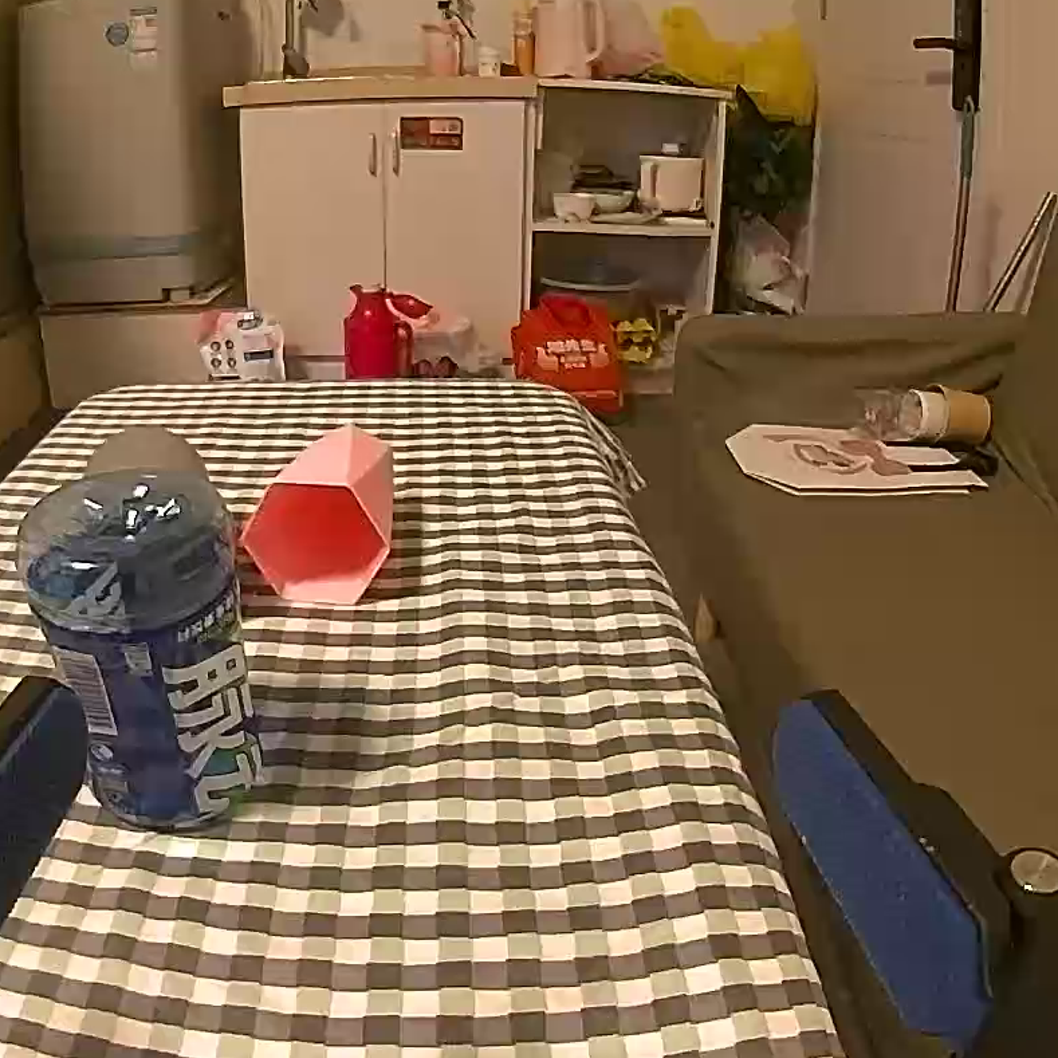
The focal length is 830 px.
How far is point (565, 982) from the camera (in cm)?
19.9
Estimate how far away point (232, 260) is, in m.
2.090
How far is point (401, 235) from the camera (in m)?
1.945
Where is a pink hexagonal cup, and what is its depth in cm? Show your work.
Pixel: (323, 518)
Edges: (272, 479), (386, 555)
Size in the image = sqrt((386 - 272)^2 + (555 - 479)^2) = 137 px
Actual size ≈ 6.3 cm
Depth = focal length * actual size / size in the image = 830 * 6.3 / 137 = 38.2 cm
